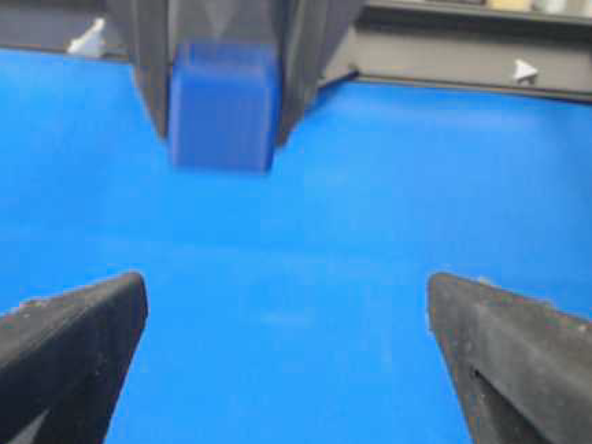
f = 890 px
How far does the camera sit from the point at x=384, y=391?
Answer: 51.4 centimetres
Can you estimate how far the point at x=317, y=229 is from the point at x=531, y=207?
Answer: 16.9 centimetres
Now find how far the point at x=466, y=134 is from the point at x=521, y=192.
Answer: 8.0 centimetres
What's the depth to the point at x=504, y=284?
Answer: 60.2 centimetres
